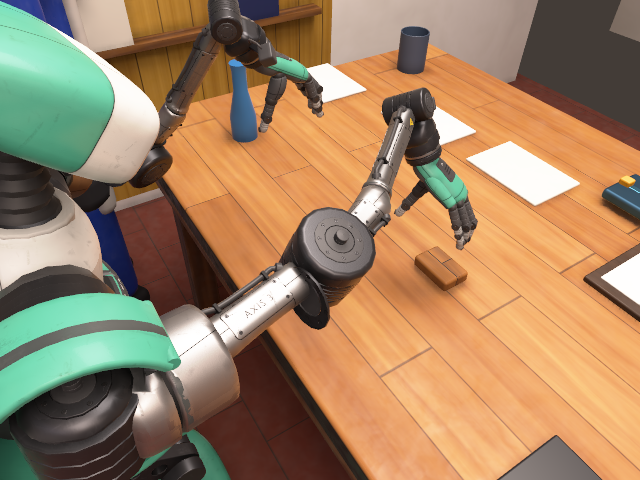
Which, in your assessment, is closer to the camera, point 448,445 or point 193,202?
point 448,445

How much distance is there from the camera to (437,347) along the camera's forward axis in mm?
864

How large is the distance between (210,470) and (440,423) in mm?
666

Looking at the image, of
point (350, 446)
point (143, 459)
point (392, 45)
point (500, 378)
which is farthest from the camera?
point (392, 45)

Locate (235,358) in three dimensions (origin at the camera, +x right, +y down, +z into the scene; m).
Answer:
(-0.286, 0.401, 1.725)

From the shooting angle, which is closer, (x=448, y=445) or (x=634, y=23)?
(x=448, y=445)

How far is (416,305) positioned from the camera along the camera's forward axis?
0.932m

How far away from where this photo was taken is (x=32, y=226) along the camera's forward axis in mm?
499

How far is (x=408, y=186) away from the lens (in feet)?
3.935

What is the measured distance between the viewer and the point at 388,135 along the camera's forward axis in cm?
73.4

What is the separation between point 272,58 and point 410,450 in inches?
23.59

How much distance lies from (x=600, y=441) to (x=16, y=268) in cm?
79.1

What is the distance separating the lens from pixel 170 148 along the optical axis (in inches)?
51.38

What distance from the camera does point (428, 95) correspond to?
30.50 inches

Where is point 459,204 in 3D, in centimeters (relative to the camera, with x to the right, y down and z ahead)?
(22.7, -5.8, 83.1)

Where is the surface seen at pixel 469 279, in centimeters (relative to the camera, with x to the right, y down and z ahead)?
(28.8, 7.6, 98.2)

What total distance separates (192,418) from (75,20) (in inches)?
45.14

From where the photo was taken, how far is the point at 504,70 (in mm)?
3201

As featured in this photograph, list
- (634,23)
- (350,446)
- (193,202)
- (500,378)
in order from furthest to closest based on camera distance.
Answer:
(634,23), (193,202), (500,378), (350,446)

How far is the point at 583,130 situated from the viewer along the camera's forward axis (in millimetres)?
1399

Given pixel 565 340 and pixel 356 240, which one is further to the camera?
pixel 565 340

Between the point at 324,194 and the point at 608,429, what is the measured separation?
27.71 inches

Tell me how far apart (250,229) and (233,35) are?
0.420 metres
